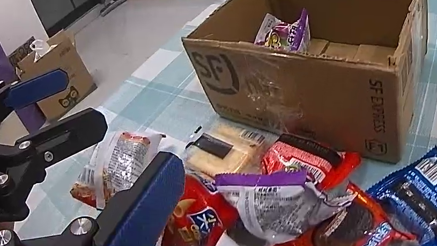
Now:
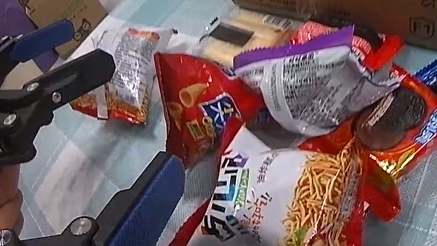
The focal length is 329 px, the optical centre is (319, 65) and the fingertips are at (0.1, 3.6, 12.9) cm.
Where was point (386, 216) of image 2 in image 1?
out of view
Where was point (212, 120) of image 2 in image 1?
[199, 227]
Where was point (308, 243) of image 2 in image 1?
out of view
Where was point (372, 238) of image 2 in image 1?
out of view
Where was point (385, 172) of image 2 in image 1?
out of view
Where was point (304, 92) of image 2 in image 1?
[271, 215]
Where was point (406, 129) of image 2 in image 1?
[356, 239]
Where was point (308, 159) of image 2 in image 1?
out of view
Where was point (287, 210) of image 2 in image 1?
out of view
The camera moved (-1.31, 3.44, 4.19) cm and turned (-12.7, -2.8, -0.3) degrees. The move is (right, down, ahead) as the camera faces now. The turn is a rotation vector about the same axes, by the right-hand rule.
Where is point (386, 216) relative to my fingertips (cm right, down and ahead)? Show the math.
In image 1: out of view, so can't triangulate
Depth ≈ 15.1 cm
Right of the camera ≈ 3.4 cm
Down from the camera ≈ 7.6 cm
Offset = (right, down, depth) - fingertips = (3.4, 7.6, 15.1) - (0.1, 3.6, 12.9) = (3.3, 4.0, 2.2) cm
Between the fingers? no
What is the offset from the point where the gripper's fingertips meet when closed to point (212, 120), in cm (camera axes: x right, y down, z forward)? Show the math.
In image 1: (199, 227)
Lens distortion: too large to triangulate
Depth ≈ 17.7 cm
Right of the camera ≈ -6.1 cm
Down from the camera ≈ 3.1 cm
Offset = (right, down, depth) - fingertips = (-6.1, 3.1, 17.7) - (0.1, 3.6, 12.9) = (-6.2, -0.5, 4.8) cm
Between the fingers? no
